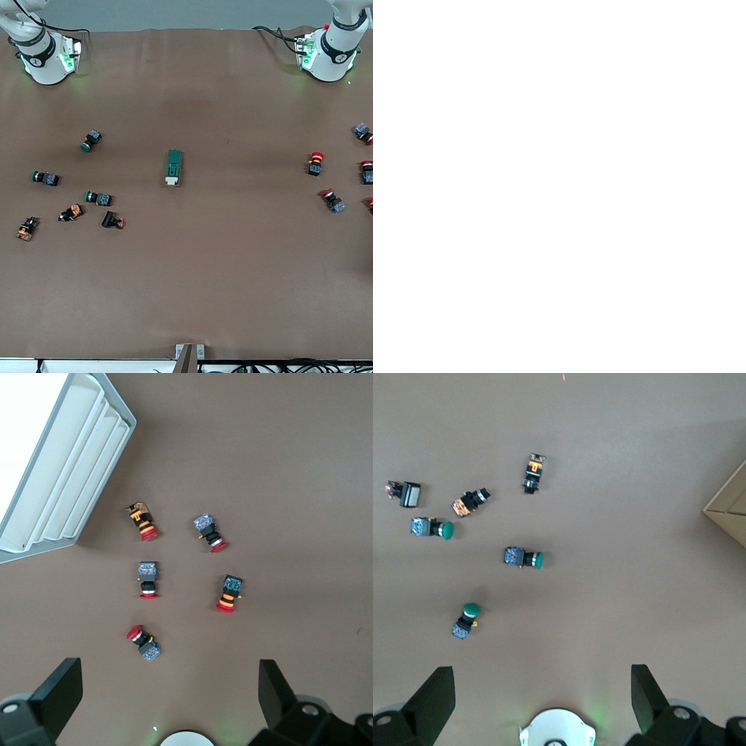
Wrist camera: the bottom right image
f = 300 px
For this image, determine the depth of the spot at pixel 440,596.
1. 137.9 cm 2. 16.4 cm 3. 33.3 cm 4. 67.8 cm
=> 4. 67.8 cm
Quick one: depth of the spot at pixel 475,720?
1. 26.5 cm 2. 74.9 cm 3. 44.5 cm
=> 2. 74.9 cm
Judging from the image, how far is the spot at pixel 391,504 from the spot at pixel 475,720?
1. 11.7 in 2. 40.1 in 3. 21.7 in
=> 3. 21.7 in
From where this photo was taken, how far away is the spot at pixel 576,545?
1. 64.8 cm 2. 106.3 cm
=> 1. 64.8 cm
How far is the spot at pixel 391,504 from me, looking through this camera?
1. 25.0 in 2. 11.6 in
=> 1. 25.0 in
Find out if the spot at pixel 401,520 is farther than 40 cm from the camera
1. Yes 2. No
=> 1. Yes
